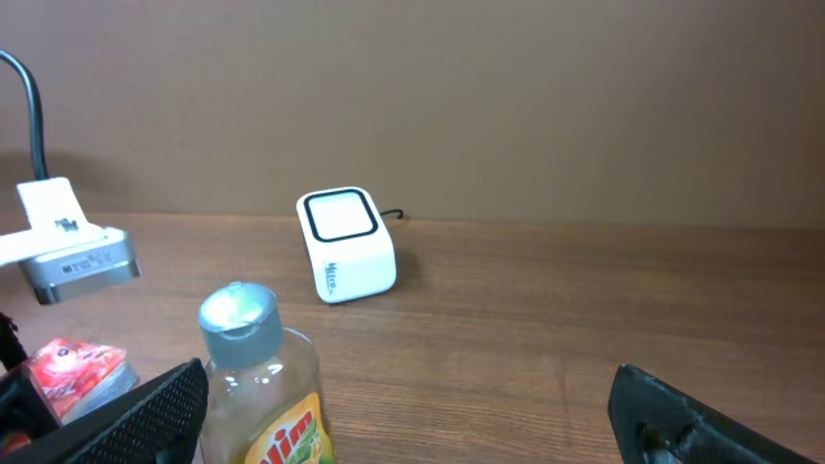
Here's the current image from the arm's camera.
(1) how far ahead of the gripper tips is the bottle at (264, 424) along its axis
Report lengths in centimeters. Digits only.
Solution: 5.7
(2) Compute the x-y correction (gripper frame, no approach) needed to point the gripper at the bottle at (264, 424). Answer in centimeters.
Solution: 6.2 left / 8.0 down
